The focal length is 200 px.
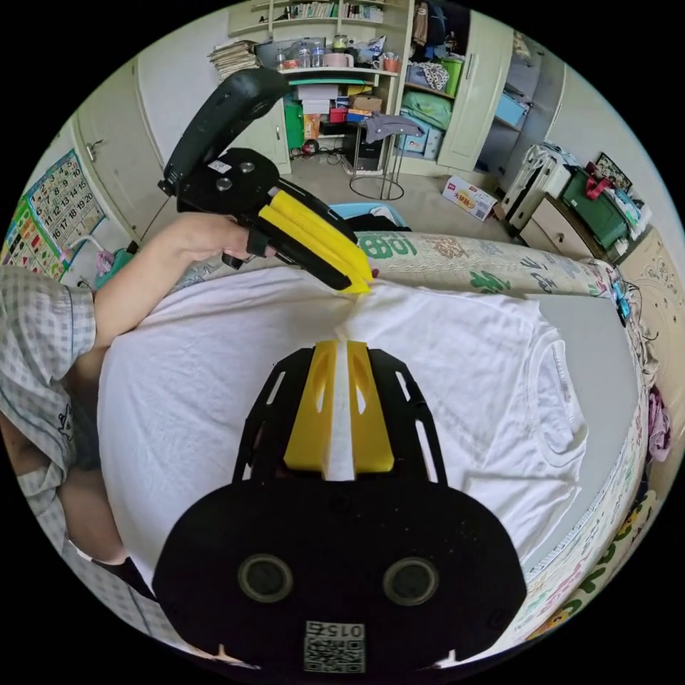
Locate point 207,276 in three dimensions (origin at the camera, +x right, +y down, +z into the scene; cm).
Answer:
(-25.0, -13.8, 31.1)

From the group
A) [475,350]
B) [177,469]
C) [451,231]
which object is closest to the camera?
[177,469]

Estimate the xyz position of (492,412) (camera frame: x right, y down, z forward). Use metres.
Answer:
(0.217, 0.088, 0.236)

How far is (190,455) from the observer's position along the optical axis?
0.19 meters

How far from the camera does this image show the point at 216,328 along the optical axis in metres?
0.26

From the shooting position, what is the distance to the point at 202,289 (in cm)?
29.2

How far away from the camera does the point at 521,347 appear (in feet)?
0.90

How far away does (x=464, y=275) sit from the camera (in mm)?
353

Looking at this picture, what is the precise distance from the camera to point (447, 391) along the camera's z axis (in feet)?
0.81

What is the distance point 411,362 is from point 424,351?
1.09 inches

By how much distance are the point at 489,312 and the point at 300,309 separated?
31.6 centimetres

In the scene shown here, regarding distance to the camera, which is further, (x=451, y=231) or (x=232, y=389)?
(x=451, y=231)

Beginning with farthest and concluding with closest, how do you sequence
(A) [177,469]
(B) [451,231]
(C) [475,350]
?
(B) [451,231] > (C) [475,350] > (A) [177,469]

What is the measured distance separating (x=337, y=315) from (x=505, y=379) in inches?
11.05

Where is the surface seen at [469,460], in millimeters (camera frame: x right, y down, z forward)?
(168, 145, 213)

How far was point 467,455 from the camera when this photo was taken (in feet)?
0.71

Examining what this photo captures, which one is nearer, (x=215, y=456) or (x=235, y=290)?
(x=215, y=456)

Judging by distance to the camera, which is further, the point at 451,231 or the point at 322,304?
the point at 451,231

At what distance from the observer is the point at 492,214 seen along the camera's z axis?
1.44 metres

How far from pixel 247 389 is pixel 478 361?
321 millimetres

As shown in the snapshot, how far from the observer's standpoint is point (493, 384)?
0.25 meters

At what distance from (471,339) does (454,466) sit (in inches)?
7.32

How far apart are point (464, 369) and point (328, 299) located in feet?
0.74
